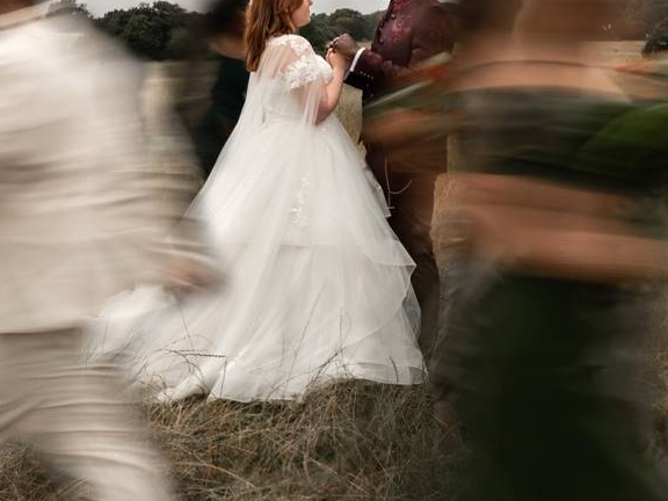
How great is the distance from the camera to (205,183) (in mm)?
5255

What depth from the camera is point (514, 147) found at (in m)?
1.79

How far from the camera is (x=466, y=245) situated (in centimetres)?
193

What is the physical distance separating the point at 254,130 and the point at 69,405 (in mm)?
2656

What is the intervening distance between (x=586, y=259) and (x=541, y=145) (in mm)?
228

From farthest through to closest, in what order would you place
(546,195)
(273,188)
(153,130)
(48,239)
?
(153,130) → (273,188) → (48,239) → (546,195)

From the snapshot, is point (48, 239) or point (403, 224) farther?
point (403, 224)

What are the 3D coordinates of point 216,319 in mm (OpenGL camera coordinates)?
(-600, -350, -4809)

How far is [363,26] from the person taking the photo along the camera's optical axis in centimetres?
516

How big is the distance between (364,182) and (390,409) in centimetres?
144

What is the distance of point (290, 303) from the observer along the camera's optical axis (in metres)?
4.74

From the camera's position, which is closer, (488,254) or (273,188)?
(488,254)

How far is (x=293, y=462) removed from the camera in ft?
12.1

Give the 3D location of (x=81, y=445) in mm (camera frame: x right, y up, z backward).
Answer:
(-682, -528, -2563)

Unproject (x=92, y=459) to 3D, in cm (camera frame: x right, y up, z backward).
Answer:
(-66, -57, -257)

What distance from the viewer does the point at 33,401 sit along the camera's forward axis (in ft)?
8.42

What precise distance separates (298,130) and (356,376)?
1.31 meters

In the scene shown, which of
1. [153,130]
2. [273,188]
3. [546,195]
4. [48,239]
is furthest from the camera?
[153,130]

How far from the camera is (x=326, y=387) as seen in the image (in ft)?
14.3

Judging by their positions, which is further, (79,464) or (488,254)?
(79,464)

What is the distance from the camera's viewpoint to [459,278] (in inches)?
76.4

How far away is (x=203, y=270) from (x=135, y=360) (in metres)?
2.32

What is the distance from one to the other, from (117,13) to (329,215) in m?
6.63
